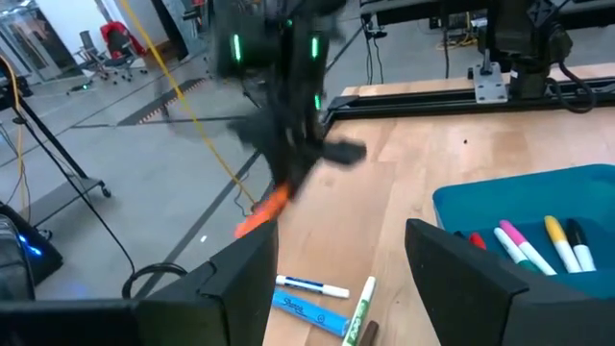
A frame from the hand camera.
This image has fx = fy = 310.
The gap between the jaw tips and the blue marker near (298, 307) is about 25.8 centimeters.
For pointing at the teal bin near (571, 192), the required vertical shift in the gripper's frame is down.
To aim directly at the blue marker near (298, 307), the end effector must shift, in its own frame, down.
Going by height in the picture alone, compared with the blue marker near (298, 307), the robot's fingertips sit higher.
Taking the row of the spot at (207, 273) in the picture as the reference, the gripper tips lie above it.
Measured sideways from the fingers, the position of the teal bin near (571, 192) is 26.9 centimeters right.
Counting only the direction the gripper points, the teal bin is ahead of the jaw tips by 20.9 centimeters.
